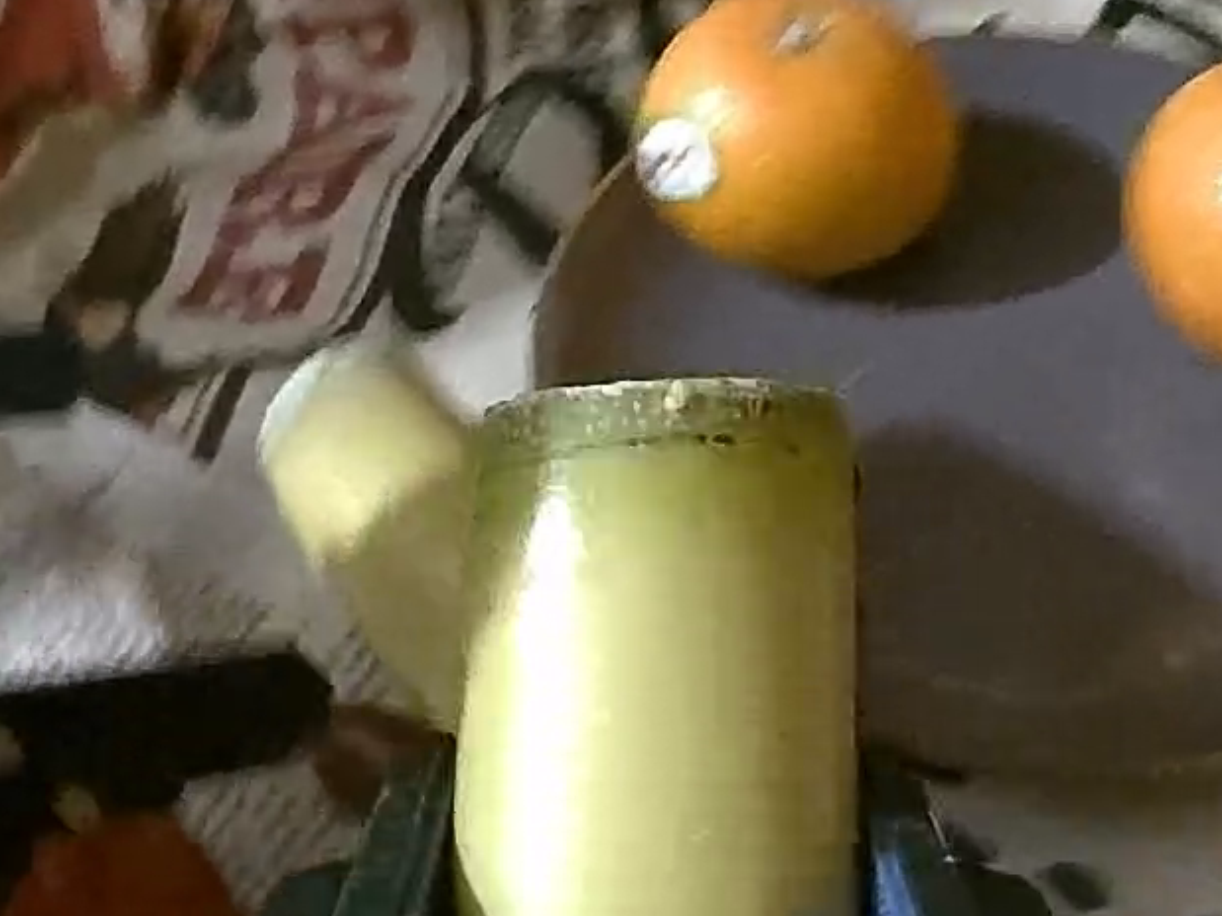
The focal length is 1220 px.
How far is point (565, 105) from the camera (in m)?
0.32
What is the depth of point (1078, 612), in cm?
18.8
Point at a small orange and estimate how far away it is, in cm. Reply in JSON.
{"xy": [802, 127], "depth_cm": 21.6}
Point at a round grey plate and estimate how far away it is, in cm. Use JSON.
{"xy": [1132, 553], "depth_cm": 19.5}
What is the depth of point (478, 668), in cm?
10.6
